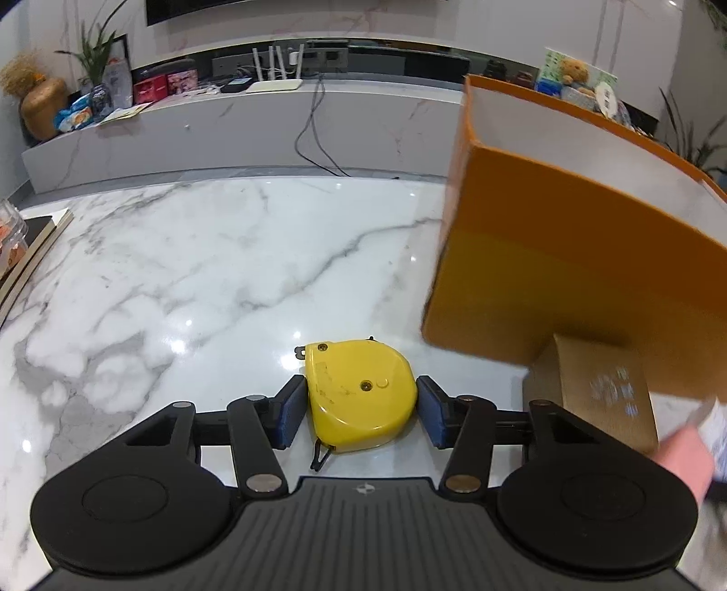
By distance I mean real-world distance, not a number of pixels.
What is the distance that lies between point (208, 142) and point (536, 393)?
1349mm

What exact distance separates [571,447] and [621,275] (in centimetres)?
9.3

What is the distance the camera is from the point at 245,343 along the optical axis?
182 millimetres

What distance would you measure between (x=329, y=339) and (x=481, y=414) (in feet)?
0.362

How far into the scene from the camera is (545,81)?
102.3 cm

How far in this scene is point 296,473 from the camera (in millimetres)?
136

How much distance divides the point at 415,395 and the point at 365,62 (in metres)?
1.398

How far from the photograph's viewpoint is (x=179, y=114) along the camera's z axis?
39.40 inches

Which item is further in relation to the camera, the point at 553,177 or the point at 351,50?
the point at 351,50

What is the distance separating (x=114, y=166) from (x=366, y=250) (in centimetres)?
156.6

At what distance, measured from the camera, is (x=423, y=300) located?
21.2 cm

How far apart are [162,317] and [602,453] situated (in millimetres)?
229

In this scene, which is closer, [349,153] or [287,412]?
[287,412]

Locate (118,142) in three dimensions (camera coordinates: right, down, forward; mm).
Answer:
(-1069, -702, 1051)

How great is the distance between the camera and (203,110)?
3.275 feet

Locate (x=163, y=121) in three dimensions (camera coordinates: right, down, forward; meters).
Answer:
(-0.792, -0.717, 1.015)

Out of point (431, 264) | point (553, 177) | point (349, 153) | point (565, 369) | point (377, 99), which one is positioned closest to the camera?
point (553, 177)

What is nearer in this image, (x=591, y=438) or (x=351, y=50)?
(x=591, y=438)

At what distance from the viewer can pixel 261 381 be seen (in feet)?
0.547

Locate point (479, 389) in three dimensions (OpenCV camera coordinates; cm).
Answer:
(6.0, 4.5, 16.9)

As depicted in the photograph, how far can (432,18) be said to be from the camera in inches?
36.31

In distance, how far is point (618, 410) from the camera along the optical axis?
113mm

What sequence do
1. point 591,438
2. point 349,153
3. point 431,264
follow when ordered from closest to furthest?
point 591,438, point 431,264, point 349,153
